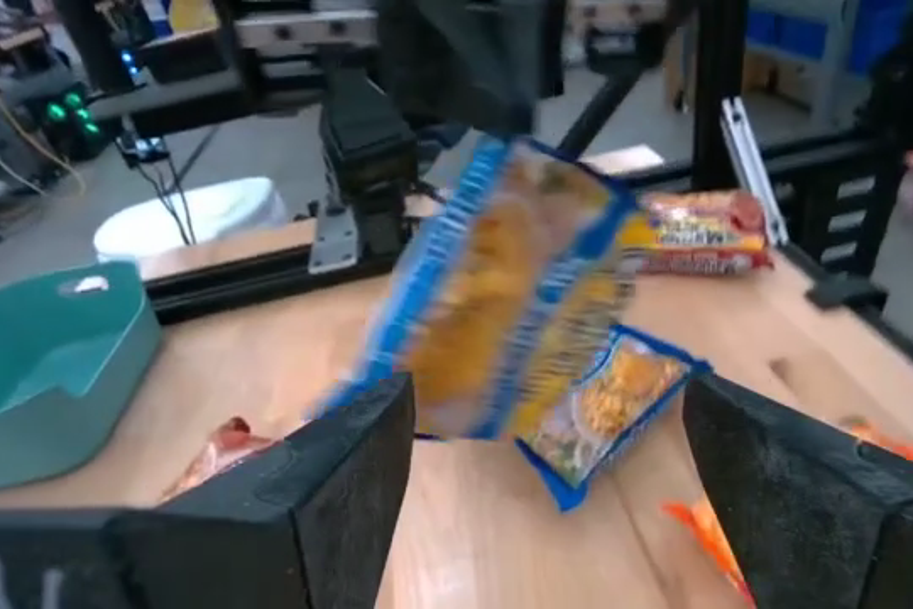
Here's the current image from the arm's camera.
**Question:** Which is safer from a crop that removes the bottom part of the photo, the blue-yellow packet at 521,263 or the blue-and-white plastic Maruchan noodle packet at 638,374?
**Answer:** the blue-yellow packet

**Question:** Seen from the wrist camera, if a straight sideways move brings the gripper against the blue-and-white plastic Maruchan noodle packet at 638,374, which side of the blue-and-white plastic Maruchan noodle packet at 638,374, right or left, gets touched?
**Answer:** left

